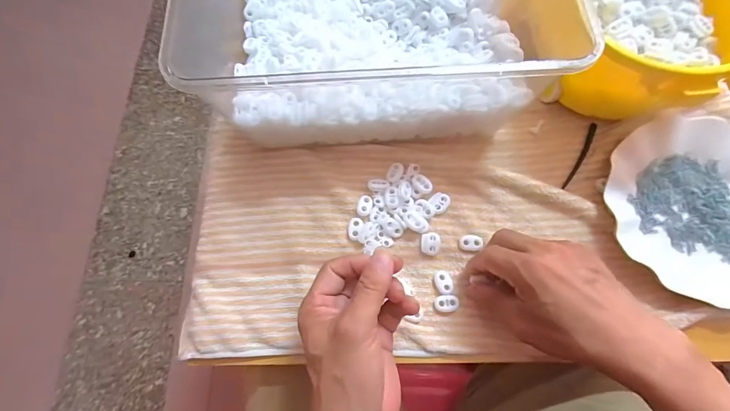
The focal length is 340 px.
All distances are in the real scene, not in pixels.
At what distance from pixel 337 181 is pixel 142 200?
0.780 metres

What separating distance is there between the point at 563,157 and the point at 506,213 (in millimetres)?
89

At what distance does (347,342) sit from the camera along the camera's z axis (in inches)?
8.80

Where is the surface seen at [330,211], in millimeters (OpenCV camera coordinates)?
(-35, 6, 350)

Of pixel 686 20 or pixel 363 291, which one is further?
pixel 686 20

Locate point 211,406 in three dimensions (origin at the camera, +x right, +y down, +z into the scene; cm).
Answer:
(-34.1, 44.6, 76.1)

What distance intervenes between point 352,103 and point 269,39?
0.382 ft

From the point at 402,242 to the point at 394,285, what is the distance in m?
0.083

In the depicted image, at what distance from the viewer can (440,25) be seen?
1.177 ft

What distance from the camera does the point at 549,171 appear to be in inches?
14.00

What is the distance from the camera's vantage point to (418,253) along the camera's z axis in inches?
13.33

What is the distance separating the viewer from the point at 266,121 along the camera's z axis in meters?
0.294

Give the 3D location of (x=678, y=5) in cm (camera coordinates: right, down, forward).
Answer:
(30.3, -19.4, 33.2)

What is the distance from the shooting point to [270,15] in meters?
0.353

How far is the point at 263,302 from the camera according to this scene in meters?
0.326

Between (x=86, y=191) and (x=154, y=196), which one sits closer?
(x=154, y=196)

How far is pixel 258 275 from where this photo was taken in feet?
1.095

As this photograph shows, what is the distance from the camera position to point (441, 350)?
0.306m

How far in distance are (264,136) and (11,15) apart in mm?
1530

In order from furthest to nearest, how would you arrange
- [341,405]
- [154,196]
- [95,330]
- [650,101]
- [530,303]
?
[154,196]
[95,330]
[650,101]
[530,303]
[341,405]

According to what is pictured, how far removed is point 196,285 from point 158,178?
0.725 m

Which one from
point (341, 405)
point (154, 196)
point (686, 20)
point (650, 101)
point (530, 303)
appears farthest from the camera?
point (154, 196)

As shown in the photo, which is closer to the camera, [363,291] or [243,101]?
[363,291]
